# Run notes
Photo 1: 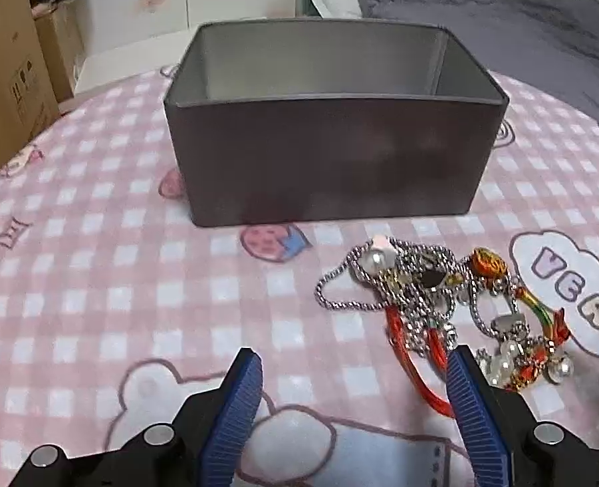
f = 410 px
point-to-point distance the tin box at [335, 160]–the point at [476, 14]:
1129 mm.
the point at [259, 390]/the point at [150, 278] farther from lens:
The point at [150, 278].
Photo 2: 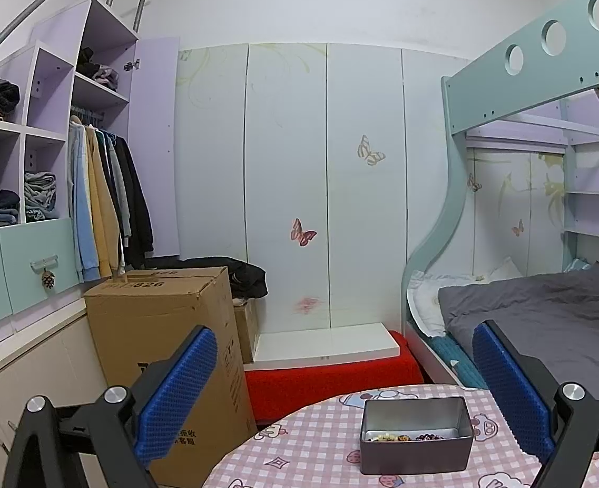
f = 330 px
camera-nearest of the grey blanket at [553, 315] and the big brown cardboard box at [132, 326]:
The big brown cardboard box.
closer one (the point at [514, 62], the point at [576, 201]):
The point at [514, 62].
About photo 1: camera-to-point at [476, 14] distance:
974 mm.
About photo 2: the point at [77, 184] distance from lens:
954 mm.
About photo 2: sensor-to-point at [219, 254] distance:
1562 mm.
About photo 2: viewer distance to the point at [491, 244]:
1560 mm.
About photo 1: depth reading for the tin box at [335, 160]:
169 mm.
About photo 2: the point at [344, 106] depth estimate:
1469 mm.
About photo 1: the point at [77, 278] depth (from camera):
174 mm.
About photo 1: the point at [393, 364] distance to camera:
147 mm.
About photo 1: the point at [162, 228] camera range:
193 mm.
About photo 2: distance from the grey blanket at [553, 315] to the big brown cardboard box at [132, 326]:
1570 mm.
